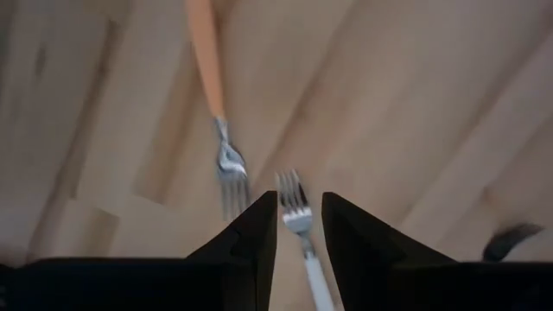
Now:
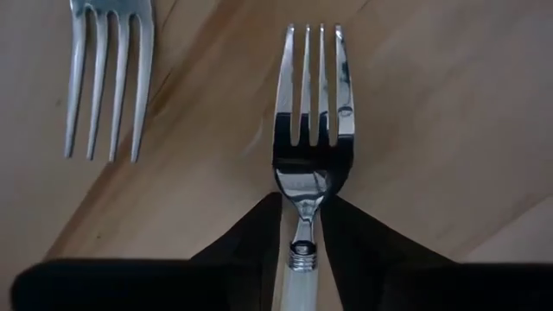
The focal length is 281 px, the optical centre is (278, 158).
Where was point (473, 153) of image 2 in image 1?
[371, 190]
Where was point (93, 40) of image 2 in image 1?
[225, 184]
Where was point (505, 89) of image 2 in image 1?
[373, 166]
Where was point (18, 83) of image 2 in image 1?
[199, 203]
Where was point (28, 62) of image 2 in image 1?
[203, 196]
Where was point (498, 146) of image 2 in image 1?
[380, 185]
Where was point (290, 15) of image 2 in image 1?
[289, 162]
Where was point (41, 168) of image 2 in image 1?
[207, 231]
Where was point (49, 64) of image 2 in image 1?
[210, 195]
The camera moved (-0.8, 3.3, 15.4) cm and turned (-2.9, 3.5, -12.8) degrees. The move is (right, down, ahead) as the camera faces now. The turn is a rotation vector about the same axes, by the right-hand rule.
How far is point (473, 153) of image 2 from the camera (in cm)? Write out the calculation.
Match in image 1: (371, 190)
Lens distortion: small
Without the rotation = (371, 190) rotated by (2.9, -3.5, 12.8) degrees = (344, 193)
Shift in x = 344 - 473 = -129 px
Pixels from centre = 344 - 278 = 66 px
Depth = (focal length · move right - pixels from centre · move ahead) / shift = (281 · (-0.8) - 66 · 15.4) / (-129) = (-224.8 - 1016.4) / (-129) = -1241.2 / (-129) = 9.6 cm
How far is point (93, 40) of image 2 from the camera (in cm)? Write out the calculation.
Match in image 1: (225, 184)
Lens distortion: small
Without the rotation = (225, 184) rotated by (2.9, -3.5, 12.8) degrees = (204, 156)
Shift in y = 156 - 40 = 116 px
Pixels from centre = 156 - 158 = -2 px
Depth = (focal length · move down - pixels from centre · move ahead) / shift = (281 · 3.3 - (-2) · 15.4) / 116 = (927.3 - (-30.8)) / 116 = 958.1 / 116 = 8.3 cm
